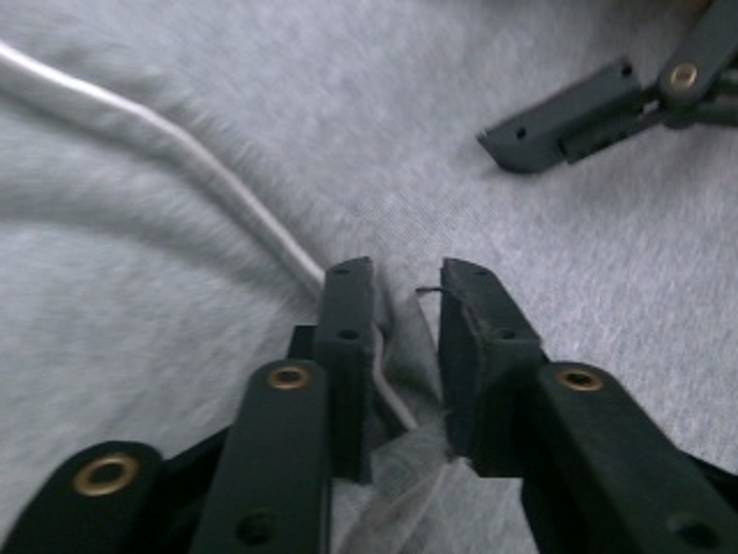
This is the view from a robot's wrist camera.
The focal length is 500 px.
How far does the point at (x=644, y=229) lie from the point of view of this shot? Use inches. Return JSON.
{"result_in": 6.0}
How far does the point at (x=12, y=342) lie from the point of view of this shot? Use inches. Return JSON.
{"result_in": 3.3}
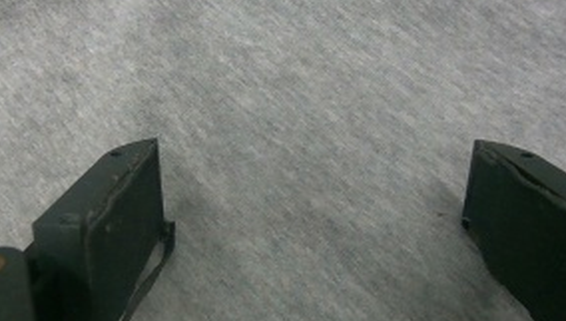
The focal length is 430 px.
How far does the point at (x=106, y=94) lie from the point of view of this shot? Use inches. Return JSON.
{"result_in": 4.7}
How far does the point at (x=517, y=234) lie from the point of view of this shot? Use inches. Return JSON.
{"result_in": 3.0}
